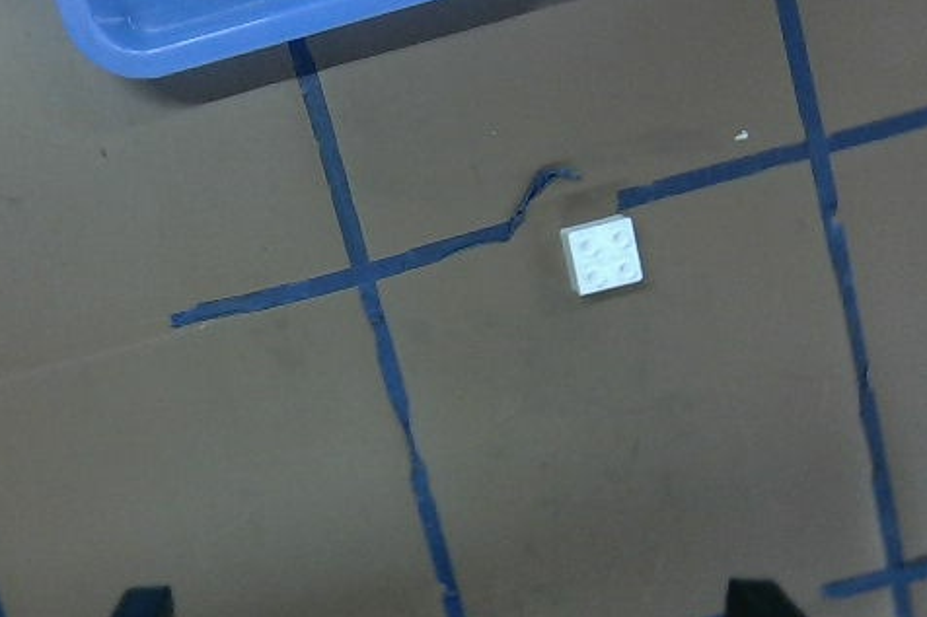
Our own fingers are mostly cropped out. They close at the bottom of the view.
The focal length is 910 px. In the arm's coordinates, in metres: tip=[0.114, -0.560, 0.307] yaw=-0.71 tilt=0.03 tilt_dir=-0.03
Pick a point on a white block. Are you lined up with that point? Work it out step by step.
White block: pixel (600, 250)
Spot straight below the gripper: (388, 335)
Error right in the image ≈ 0.105 m
Error up in the image ≈ 0.042 m
Image right, in the arm's axes = (cos(yaw), sin(yaw)) = (cos(-0.71), sin(-0.71)) = (0.758, -0.652)
Image up, in the arm's axes = (-sin(yaw), cos(yaw)) = (0.652, 0.758)
Move = error right × image right + error up × image up = 0.105 × (0.758, -0.652) + 0.042 × (0.652, 0.758) = (0.107, -0.037) m
Target = tip + move = (0.114, -0.560) + (0.107, -0.037) = (0.221, -0.597) m
Distance to move = √(0.107² + (-0.037)²) = 0.113 m
Lined up (within 0.02 m)? 0.113 ≥ 0.02, so no
